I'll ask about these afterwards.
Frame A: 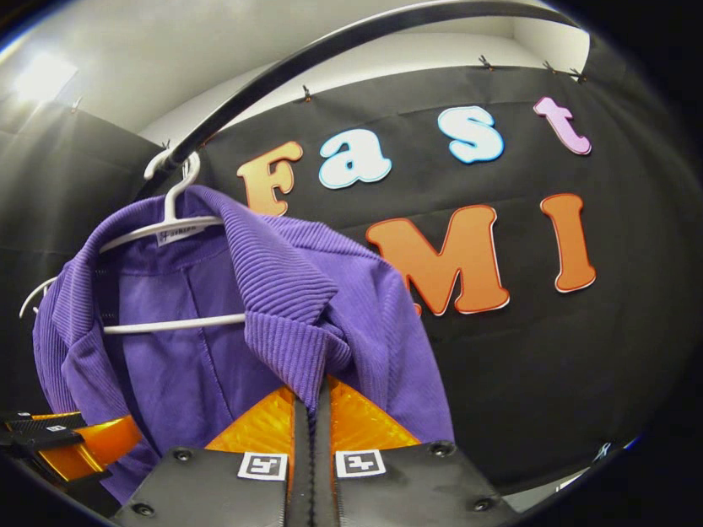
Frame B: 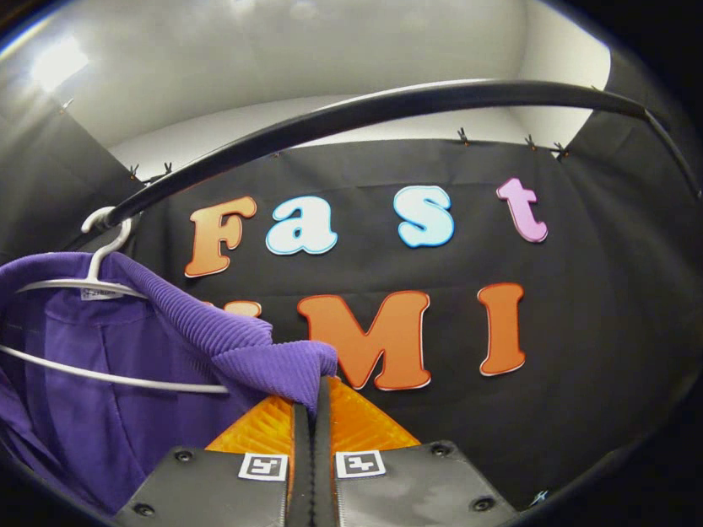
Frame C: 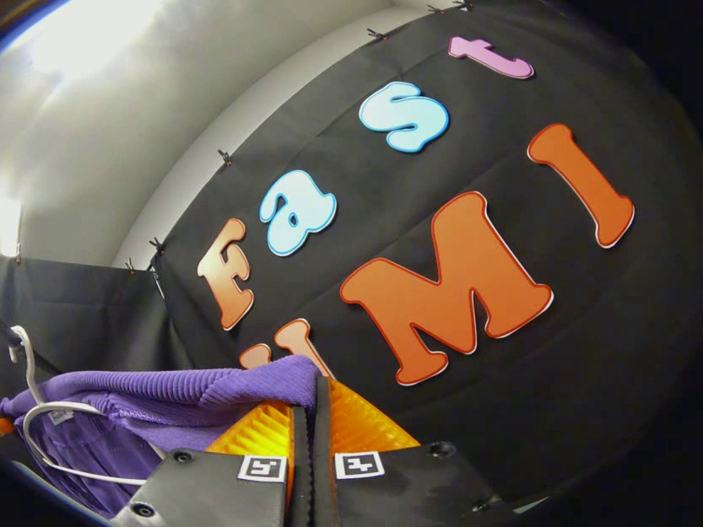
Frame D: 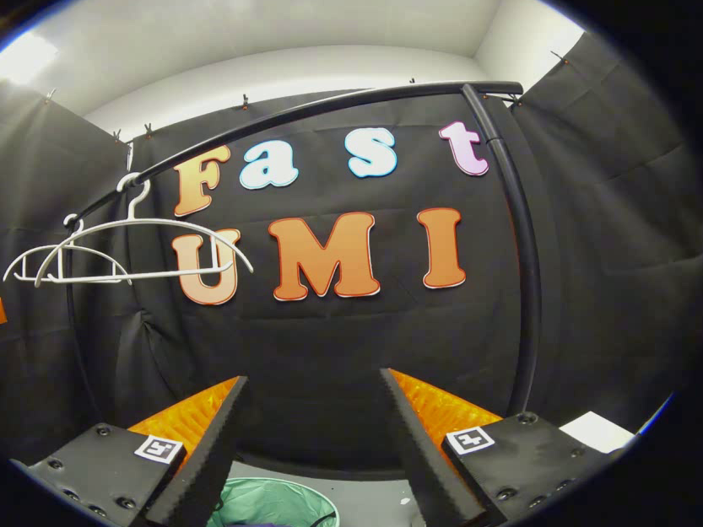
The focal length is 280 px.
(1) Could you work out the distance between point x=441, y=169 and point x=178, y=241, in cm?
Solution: 109.5 cm.
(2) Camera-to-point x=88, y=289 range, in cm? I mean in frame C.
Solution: 65.7 cm.
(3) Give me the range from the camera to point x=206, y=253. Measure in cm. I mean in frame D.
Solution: 93.4 cm.
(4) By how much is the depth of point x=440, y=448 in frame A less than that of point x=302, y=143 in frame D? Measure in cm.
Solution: 92.0 cm.
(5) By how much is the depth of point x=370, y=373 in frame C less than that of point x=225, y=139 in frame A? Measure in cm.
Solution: 45.0 cm.
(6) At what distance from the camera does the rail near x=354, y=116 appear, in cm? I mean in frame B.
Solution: 13.7 cm.
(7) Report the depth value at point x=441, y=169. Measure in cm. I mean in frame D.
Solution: 94.2 cm.
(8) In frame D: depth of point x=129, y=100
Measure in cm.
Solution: 147.7 cm.
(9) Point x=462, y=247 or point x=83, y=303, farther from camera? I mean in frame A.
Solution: Point x=462, y=247.
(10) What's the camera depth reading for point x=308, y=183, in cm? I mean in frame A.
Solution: 85.7 cm.
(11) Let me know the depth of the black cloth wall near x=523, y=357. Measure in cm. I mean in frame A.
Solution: 61.9 cm.
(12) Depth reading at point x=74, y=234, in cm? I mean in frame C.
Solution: 144.9 cm.
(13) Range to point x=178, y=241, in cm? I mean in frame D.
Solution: 93.7 cm.
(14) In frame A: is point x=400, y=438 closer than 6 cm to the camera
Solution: No.
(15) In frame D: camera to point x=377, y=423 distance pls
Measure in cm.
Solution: 92.7 cm.
